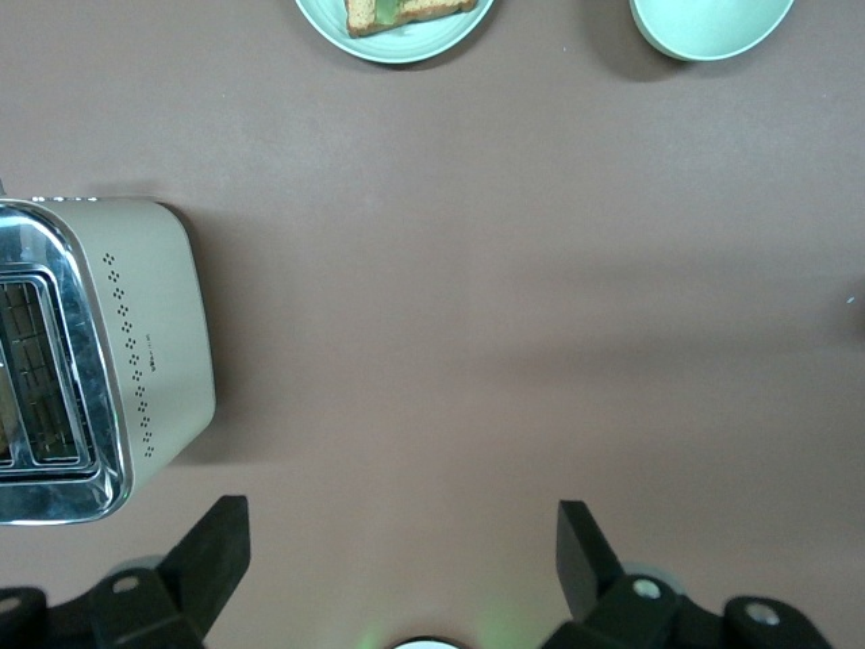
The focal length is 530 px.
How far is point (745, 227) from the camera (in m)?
0.514
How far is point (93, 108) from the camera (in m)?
0.504
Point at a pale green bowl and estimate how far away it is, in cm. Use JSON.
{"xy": [692, 30], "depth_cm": 46.0}
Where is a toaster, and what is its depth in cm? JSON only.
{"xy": [106, 371], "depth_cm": 38.0}
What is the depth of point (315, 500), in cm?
60.0
